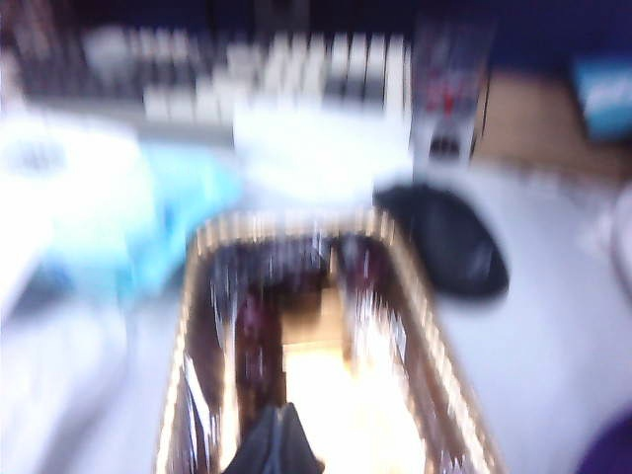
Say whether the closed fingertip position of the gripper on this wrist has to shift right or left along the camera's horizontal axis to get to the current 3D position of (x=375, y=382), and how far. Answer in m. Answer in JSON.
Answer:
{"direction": "right", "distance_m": 0.037}

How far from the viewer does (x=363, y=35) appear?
1.708ft

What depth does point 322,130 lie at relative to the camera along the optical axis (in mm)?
390

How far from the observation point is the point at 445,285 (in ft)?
0.900

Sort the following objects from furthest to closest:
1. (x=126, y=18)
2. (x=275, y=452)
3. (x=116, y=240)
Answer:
1. (x=126, y=18)
2. (x=116, y=240)
3. (x=275, y=452)

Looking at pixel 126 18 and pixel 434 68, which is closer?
pixel 434 68

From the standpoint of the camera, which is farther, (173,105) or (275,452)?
(173,105)

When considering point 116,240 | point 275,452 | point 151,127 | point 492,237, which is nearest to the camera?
point 275,452

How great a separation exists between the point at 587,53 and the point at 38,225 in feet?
1.759

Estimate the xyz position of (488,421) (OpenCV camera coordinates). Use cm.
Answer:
(8.1, 9.0, 22.0)

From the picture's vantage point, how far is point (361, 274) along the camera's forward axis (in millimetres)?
278

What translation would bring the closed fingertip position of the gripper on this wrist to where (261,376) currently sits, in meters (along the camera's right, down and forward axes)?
(-0.022, 0.035, 0.136)

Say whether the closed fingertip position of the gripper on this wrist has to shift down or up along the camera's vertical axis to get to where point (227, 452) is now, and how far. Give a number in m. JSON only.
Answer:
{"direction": "down", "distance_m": 0.060}

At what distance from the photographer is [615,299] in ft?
0.940

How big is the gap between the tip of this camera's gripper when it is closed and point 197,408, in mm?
133

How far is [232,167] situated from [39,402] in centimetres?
23.6

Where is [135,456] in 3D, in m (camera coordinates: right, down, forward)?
(-0.083, 0.099, 0.202)

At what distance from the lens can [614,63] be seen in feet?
1.507

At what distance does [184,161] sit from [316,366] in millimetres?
172

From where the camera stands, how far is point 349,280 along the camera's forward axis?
0.917 ft

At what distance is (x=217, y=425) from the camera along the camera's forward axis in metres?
0.212

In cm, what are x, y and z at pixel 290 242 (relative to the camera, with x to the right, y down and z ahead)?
(-2.0, 0.4, 29.0)

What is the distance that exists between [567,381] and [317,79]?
34.6cm

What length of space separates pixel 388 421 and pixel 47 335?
0.193m

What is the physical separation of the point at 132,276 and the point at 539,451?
0.224m

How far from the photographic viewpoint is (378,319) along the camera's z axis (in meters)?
0.264

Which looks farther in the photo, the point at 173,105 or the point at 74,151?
the point at 173,105
